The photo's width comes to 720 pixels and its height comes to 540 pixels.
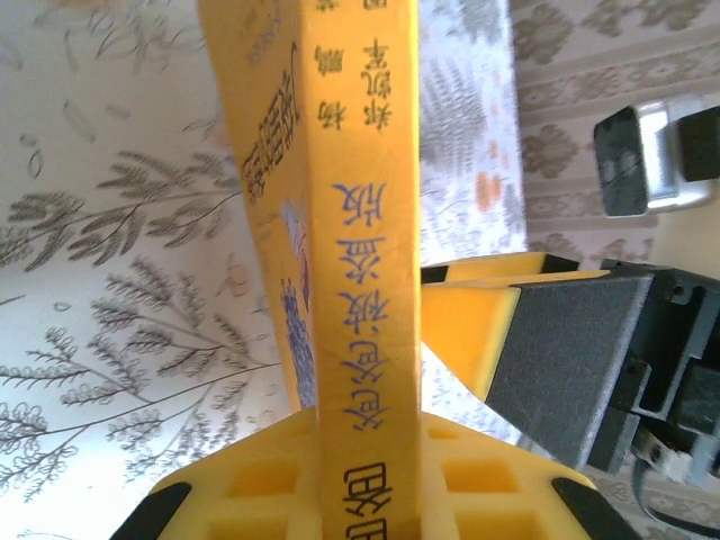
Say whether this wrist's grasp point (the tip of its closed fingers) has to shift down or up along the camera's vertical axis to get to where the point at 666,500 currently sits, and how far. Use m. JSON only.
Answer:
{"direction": "down", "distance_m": 0.263}

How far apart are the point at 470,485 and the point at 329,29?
6.9 centimetres

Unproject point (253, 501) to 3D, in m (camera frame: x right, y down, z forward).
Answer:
(-0.015, 0.031, 0.059)

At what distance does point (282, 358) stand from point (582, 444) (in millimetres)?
125

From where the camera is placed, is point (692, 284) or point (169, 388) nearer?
point (692, 284)

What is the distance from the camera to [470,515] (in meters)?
0.06

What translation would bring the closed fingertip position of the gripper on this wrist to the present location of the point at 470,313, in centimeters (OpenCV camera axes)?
(3.0, -2.2, 3.8)

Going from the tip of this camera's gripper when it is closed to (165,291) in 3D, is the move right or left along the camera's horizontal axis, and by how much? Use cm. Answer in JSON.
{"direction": "left", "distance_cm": 7.6}

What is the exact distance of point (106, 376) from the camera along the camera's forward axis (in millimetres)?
146

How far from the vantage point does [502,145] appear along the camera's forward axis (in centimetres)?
47.6

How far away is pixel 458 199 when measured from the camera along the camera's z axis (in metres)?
0.38

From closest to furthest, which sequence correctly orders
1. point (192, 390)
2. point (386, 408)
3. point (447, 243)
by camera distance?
point (386, 408) → point (192, 390) → point (447, 243)

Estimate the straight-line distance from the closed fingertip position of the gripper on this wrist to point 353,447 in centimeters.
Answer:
4.1

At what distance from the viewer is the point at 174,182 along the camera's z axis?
0.17 metres

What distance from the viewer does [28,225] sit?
128 millimetres

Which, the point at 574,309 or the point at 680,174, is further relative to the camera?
the point at 680,174

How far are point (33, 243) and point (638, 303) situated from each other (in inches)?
6.95

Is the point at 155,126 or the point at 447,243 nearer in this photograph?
the point at 155,126

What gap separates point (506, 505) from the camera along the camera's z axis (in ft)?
0.19

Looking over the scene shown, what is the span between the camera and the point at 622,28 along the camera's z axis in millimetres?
479

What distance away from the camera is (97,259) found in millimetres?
144

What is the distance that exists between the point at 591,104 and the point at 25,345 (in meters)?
0.58

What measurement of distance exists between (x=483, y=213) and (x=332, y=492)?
403 mm

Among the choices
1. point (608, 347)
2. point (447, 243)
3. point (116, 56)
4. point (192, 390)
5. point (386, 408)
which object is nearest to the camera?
point (386, 408)

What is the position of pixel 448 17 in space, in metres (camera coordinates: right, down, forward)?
(0.071, -0.212, 0.363)

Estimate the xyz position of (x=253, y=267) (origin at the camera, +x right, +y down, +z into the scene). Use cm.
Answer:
(-5.0, -0.2, 19.8)

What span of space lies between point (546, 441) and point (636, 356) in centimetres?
3.8
